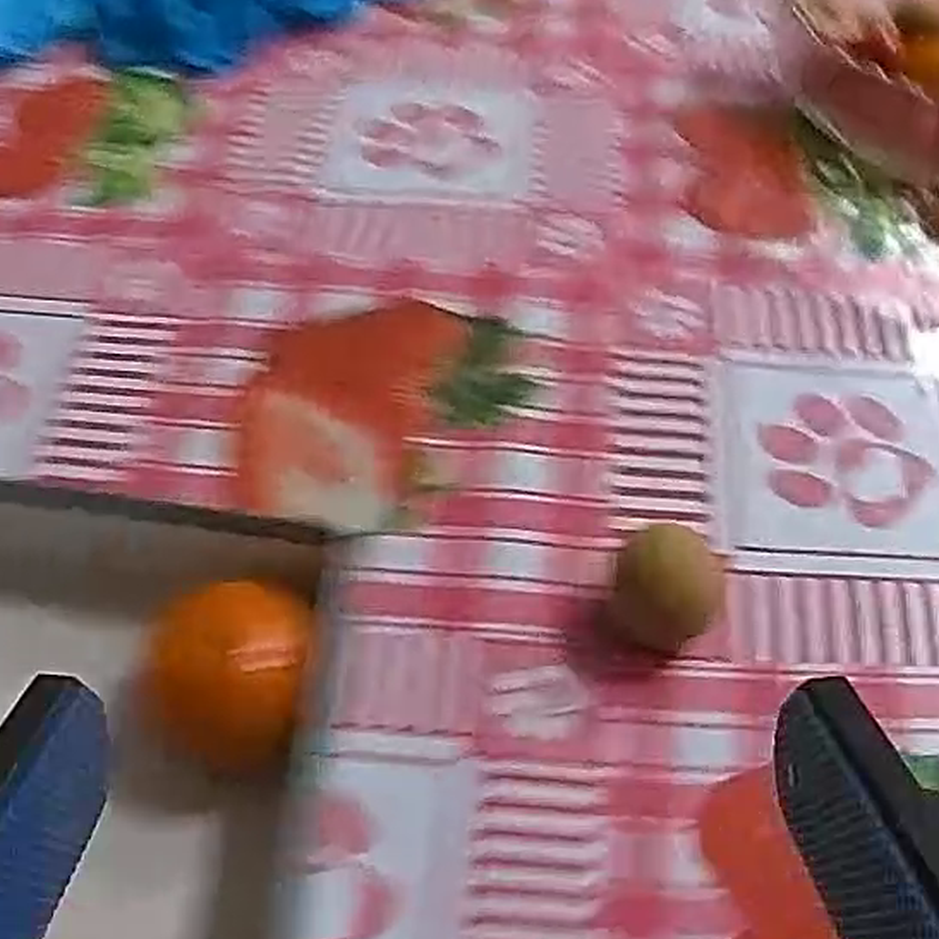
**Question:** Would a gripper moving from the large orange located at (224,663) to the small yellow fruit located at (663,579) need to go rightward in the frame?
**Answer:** Yes

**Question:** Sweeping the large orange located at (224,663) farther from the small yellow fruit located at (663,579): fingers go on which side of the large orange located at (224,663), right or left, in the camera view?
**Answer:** Right

